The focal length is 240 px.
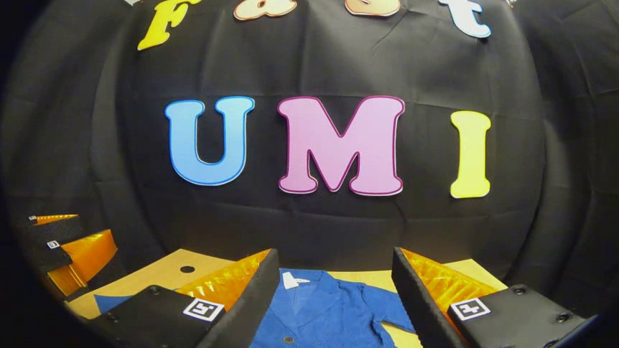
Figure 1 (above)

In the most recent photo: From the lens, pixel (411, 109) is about 598 mm away.
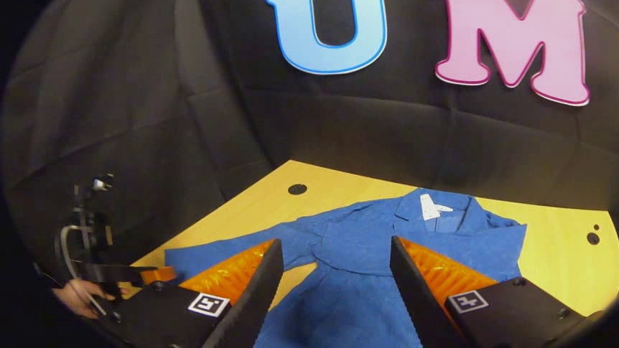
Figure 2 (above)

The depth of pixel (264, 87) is 648 mm.
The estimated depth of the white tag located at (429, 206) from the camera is 500 mm.
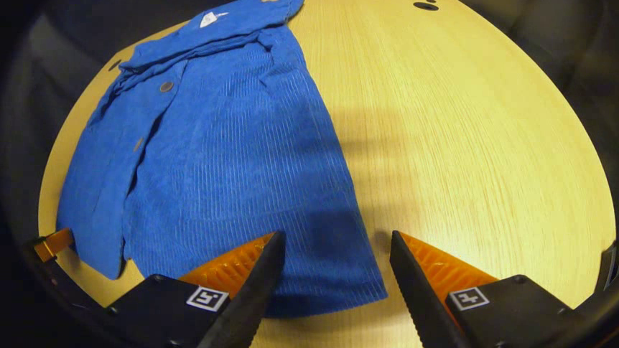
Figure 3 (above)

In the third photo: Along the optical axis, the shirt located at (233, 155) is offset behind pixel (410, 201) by 31 mm.
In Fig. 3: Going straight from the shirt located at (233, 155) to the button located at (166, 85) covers 209 mm.
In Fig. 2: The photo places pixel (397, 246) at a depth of 131 mm.
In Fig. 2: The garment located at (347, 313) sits 291 mm from the camera.
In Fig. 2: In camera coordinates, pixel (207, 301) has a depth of 74 mm.
